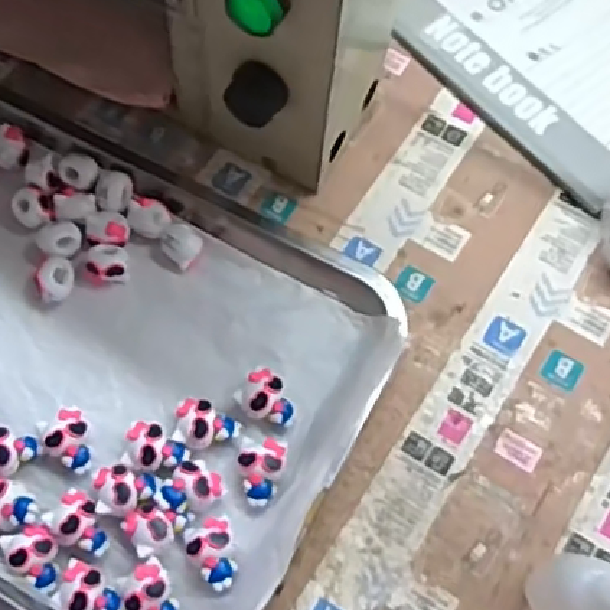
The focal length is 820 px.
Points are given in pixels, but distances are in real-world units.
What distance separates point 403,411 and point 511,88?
0.228 meters

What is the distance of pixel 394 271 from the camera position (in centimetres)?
49.4

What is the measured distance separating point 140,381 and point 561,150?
296 mm

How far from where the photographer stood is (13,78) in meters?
0.538

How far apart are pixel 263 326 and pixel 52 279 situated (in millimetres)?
123

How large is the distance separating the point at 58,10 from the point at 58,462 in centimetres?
30.9

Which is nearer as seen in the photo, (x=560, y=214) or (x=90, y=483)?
(x=90, y=483)

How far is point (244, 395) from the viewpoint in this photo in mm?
434

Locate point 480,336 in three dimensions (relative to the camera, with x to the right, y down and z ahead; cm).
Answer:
(9.9, 1.9, 47.9)

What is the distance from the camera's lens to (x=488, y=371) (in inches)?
18.57

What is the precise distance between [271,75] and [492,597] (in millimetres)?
294

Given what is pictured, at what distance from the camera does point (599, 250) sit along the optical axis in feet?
1.656

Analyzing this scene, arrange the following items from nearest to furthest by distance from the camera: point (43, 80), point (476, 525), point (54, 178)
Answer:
point (476, 525) → point (54, 178) → point (43, 80)

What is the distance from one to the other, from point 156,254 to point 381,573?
0.723 feet

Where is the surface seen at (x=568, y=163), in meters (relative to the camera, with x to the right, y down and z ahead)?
(0.160, -0.086, 0.527)

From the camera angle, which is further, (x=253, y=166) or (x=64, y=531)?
(x=253, y=166)

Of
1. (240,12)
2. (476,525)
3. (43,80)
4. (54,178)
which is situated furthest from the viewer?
(43,80)

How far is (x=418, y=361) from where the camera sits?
1.538 feet

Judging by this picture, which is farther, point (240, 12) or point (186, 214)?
point (186, 214)

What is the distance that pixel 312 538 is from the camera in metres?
0.427

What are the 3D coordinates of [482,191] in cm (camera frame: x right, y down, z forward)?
(10.7, -6.9, 52.0)

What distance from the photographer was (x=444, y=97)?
0.548 meters

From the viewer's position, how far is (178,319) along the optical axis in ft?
1.530
